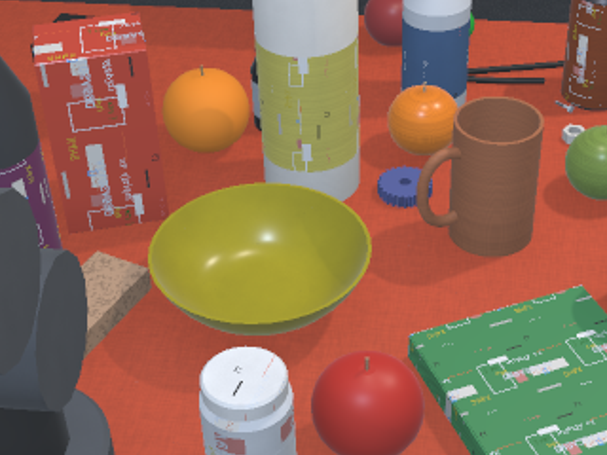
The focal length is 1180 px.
- I'm checking: the book near column 575, row 429 further than 400 mm from the camera? (Y/N)
= Y
- I'm checking: pixel column 91, row 345 further than 500 mm from the camera? (Y/N)
= Y
- I'm checking: the bottle near column 306, row 33 further than 2000 mm from the camera? (Y/N)
= N
- I'm checking: pixel column 346, row 285 further than 470 mm from the camera? (Y/N)
= Y
- I'm checking: the mug near column 488, row 177 further than 500 mm from the camera? (Y/N)
= Y
